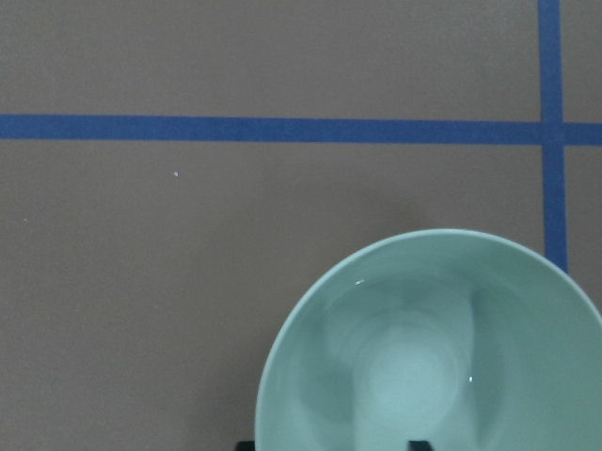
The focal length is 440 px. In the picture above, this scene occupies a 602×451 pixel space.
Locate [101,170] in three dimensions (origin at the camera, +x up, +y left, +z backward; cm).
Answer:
(2.3, 8.0, -17.5)

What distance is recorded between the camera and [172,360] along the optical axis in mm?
175

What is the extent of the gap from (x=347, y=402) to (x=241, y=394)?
0.043 m

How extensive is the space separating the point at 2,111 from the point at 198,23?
85 mm

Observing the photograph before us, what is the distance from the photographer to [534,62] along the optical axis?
191mm

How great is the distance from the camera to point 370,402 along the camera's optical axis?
0.179m

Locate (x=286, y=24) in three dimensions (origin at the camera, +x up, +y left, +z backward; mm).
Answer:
(85, 6, -183)

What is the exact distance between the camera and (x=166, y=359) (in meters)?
0.175

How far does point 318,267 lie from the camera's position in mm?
181

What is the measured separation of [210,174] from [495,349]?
5.37 inches

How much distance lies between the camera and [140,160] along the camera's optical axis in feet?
0.579

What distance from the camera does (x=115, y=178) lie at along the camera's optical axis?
175mm

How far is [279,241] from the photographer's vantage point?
180 millimetres

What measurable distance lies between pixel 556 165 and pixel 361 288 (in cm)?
10.1

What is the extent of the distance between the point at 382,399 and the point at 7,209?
16.8 centimetres

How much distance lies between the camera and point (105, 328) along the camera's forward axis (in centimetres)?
17.4

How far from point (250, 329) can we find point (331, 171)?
0.240 feet

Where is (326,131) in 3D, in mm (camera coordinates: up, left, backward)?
(40, -11, -182)
